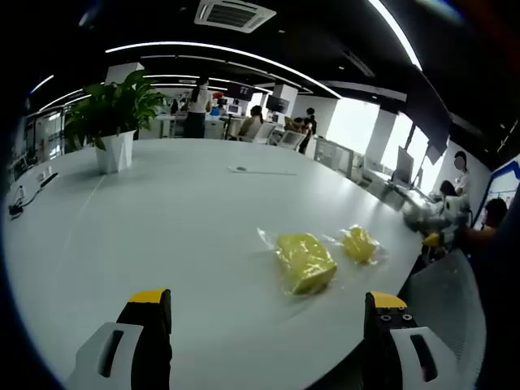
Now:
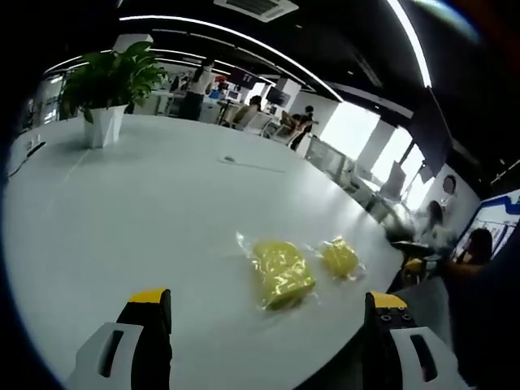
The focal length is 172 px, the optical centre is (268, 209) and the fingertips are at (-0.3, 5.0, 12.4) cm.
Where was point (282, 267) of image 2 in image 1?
[303, 254]
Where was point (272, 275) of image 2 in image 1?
[296, 262]
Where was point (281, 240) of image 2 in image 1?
[301, 232]
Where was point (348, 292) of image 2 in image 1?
[370, 276]
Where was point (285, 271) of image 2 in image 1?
[307, 258]
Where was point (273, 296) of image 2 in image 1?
[299, 281]
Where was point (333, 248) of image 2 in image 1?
[351, 235]
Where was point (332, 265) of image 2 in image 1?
[352, 251]
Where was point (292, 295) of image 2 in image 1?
[316, 280]
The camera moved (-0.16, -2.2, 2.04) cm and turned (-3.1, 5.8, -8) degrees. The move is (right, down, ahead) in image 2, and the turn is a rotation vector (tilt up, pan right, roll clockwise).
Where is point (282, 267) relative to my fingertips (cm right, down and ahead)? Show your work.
Match in image 1: (303, 254)
Lens distortion: small
With the camera's turn undone = (303, 254) rotated by (3.1, -5.8, 8) degrees = (279, 247)
Parallax in y = 247 − 267 = -20 px
Pixels from centre = 247 − 209 = 38 px
Depth = (focal length × move down − pixels from centre × move ahead) / parallax = (172 × (-2.2) − 38 × 2.04) / (-20) = (-378.4 − 77.52) / (-20) = -455.92 / (-20) = 22.8 cm
Right of the camera ≈ 1.9 cm
Down from the camera ≈ 7.9 cm
From the fingertips = (right, down, depth) − fingertips = (1.9, 7.9, 22.8) − (-0.3, 5.0, 12.4) = (2.2, 2.9, 10.4) cm
Between the fingers? no
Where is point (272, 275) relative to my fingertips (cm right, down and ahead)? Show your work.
Match in image 1: (296, 262)
Lens distortion: small
With the camera's turn undone = (296, 262) rotated by (3.1, -5.8, 8) degrees = (271, 254)
Parallax in y = 254 − 275 = -21 px
Pixels from centre = 254 − 209 = 45 px
Depth = (focal length × move down − pixels from centre × move ahead) / parallax = (172 × (-2.2) − 45 × 2.04) / (-21) = (-378.4 − 91.8) / (-21) = -470.2 / (-21) = 22.4 cm
Right of the camera ≈ 0.6 cm
Down from the camera ≈ 8.9 cm
From the fingertips = (right, down, depth) − fingertips = (0.6, 8.9, 22.4) − (-0.3, 5.0, 12.4) = (0.9, 3.9, 10.0) cm
Between the fingers? no
